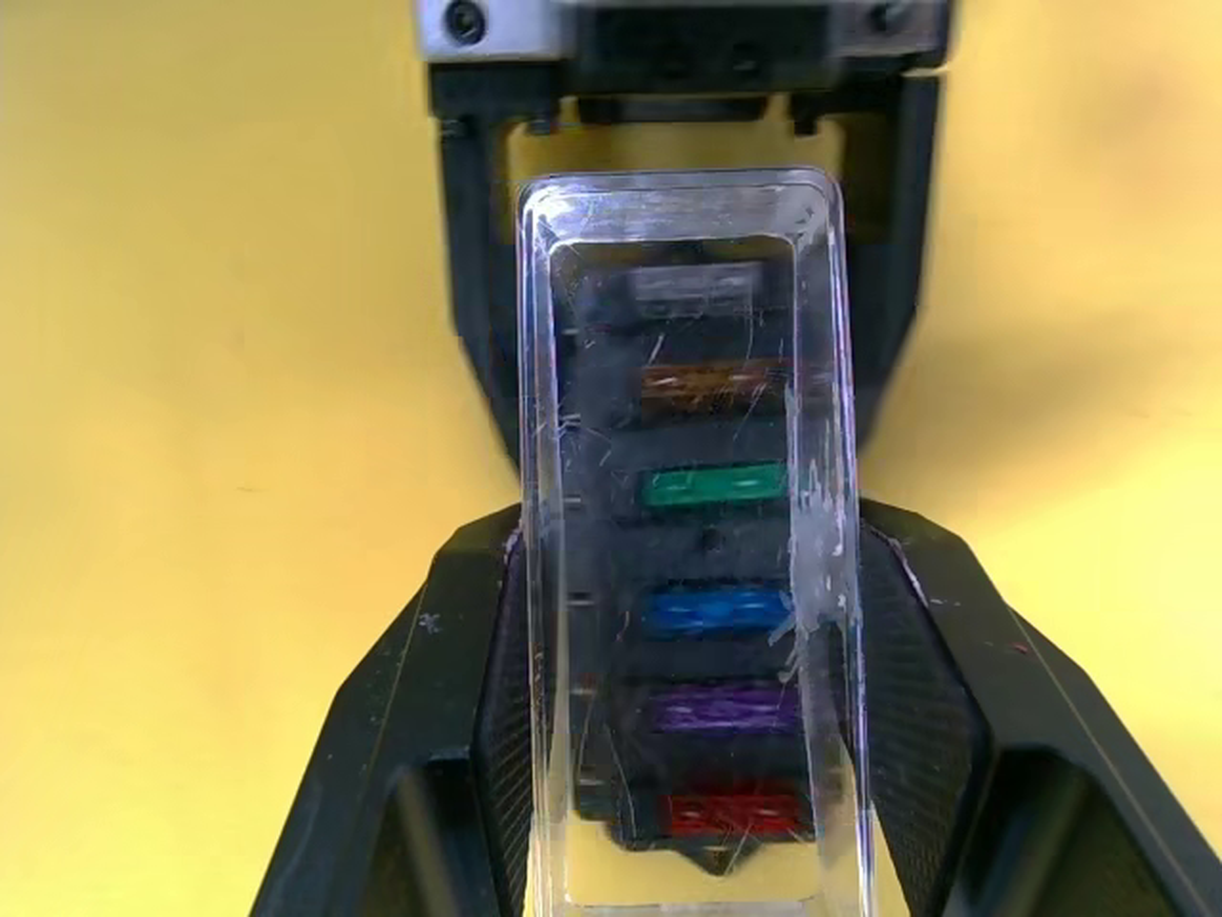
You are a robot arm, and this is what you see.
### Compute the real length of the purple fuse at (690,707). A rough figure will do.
Roughly 2 cm at its longest.

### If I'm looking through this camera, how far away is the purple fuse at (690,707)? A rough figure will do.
Around 9 cm.

